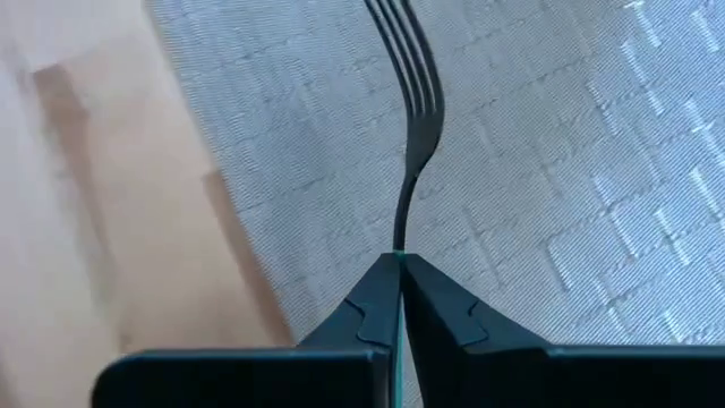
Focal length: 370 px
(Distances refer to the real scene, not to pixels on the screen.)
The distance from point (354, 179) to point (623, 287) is ten centimetres.
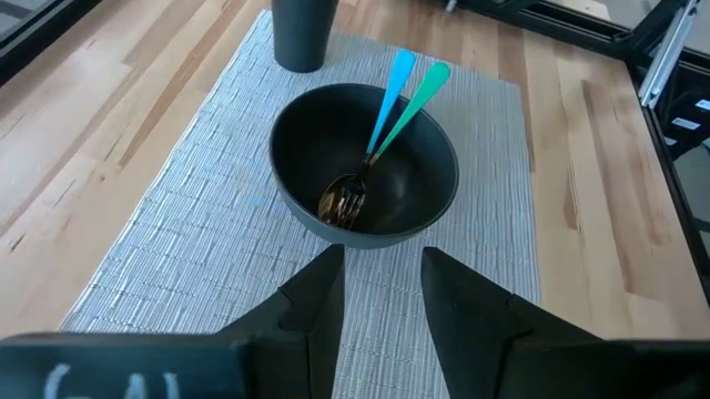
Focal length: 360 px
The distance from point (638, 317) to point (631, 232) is ten centimetres.
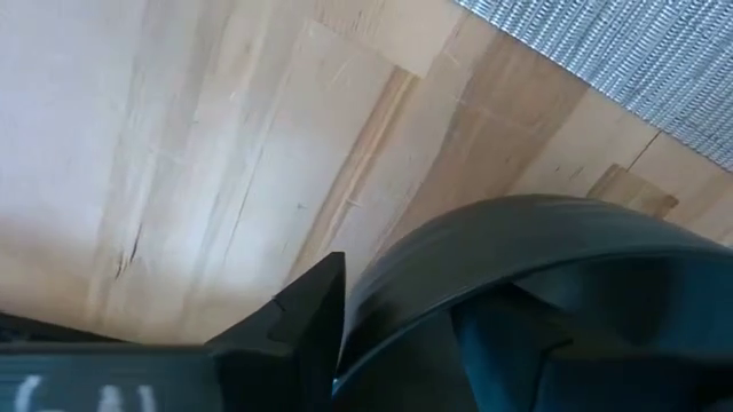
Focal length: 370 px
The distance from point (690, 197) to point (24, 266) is thirty-two centimetres.
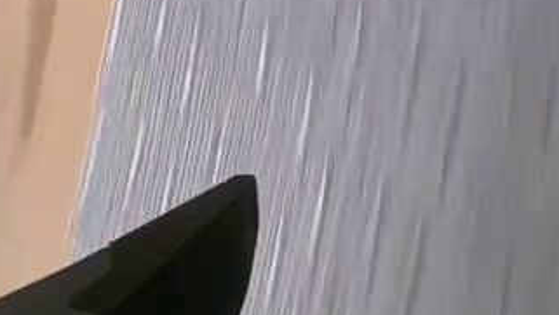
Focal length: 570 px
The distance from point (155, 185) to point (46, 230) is six centimetres.
